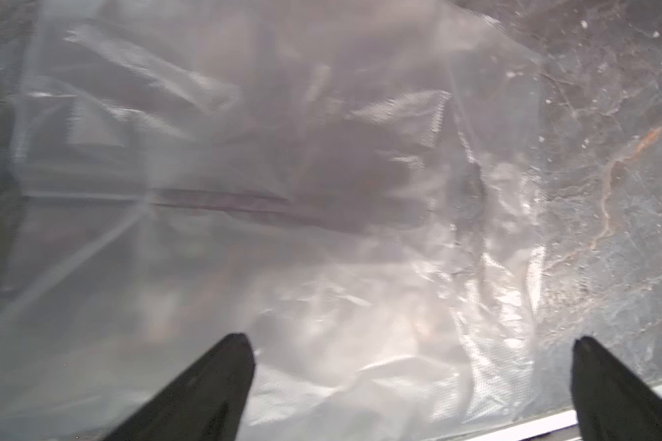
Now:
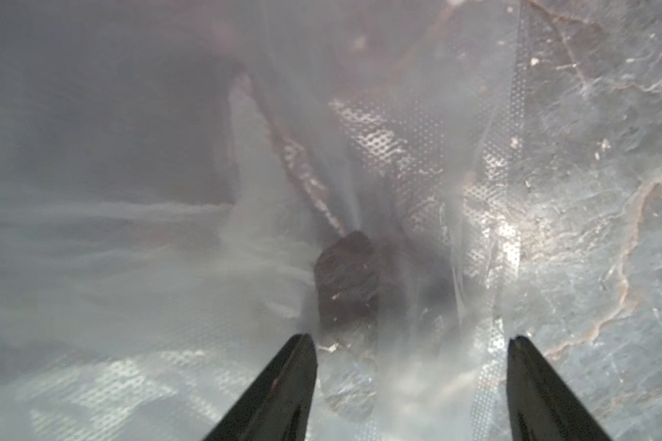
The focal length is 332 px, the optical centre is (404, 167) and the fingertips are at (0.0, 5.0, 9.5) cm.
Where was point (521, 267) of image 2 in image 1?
[549, 203]
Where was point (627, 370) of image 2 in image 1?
[615, 269]
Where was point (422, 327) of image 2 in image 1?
[498, 233]
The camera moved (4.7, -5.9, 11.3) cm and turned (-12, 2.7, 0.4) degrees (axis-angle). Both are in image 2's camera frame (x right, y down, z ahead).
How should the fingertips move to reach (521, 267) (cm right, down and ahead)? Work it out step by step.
Match in image 1: (549, 203)
Lens distortion: small
Corrected for the turn = (549, 203) rotated by (12, -2.7, -0.4) degrees = (531, 132)
Parallax in y = 132 − 267 = -135 px
Pixels from centre = 132 − 167 = -35 px
Depth = (focal length × move down − pixels from centre × move ahead) / parallax = (332 × (-5.9) − (-35) × 11.3) / (-135) = (-1958.8 − (-395.5)) / (-135) = -1563.3 / (-135) = 11.6 cm
Right of the camera ≈ 4.1 cm
Down from the camera ≈ 3.2 cm
Offset = (right, down, depth) − fingertips = (4.1, 3.2, 11.6) − (0.0, 5.0, 9.5) = (4.1, -1.8, 2.1) cm
Between the fingers? no
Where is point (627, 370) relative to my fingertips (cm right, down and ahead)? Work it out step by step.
Match in image 1: (615, 269)
Lens distortion: small
Corrected for the turn = (615, 269) rotated by (12, -2.7, -0.4) degrees = (586, 193)
Parallax in y = 193 − 370 = -177 px
Pixels from centre = 193 − 167 = 26 px
Depth = (focal length × move down − pixels from centre × move ahead) / parallax = (332 × (-5.9) − 26 × 11.3) / (-177) = (-1958.8 − 293.8) / (-177) = -2252.6 / (-177) = 12.7 cm
Right of the camera ≈ 8.5 cm
Down from the camera ≈ 7.3 cm
Offset = (right, down, depth) − fingertips = (8.5, 7.3, 12.7) − (0.0, 5.0, 9.5) = (8.5, 2.3, 3.2) cm
Between the fingers? no
